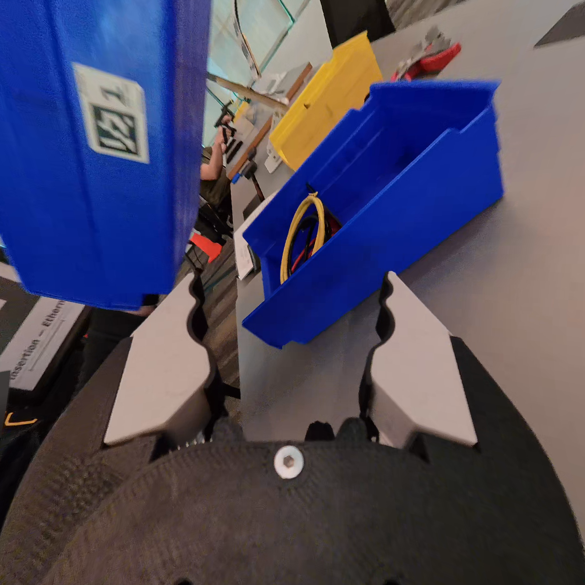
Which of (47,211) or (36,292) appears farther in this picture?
(36,292)

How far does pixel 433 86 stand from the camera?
21.5 cm

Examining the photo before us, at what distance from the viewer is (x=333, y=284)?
24.9 cm

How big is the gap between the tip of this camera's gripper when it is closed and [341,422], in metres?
0.174

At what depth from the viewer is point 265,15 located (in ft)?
11.703

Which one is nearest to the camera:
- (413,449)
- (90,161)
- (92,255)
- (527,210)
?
(413,449)

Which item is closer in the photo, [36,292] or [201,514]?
[201,514]

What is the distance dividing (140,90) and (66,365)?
1.929ft

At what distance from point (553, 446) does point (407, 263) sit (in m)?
0.168

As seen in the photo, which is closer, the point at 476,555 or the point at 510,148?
the point at 476,555

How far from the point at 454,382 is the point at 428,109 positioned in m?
0.289

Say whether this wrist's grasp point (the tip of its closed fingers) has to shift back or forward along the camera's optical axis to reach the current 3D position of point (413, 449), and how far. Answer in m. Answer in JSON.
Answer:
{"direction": "back", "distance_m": 0.090}

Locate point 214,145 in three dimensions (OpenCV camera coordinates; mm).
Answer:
(-532, -1003, 1670)

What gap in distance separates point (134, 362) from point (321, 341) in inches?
10.04

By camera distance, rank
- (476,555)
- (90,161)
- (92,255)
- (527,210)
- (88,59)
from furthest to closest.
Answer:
1. (527,210)
2. (92,255)
3. (90,161)
4. (88,59)
5. (476,555)

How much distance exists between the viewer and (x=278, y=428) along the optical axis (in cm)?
29.5

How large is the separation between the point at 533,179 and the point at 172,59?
0.293 metres

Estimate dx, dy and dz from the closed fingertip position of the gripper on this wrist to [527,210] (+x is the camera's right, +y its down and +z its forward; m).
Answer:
(0.200, -0.055, 0.057)

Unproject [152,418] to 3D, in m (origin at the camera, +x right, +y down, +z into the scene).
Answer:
(-0.035, 0.031, 0.061)

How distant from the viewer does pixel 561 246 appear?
0.594 feet

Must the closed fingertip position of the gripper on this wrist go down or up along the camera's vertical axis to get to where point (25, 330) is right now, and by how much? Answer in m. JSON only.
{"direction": "down", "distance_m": 0.085}

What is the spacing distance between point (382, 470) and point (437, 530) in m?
0.011

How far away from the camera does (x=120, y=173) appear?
15.9 centimetres

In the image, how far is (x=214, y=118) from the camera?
3.861m

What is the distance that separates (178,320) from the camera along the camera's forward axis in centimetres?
9.2

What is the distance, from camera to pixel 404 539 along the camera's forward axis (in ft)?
0.132

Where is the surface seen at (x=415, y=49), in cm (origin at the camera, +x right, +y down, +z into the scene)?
(23.8, -47.2, 47.7)
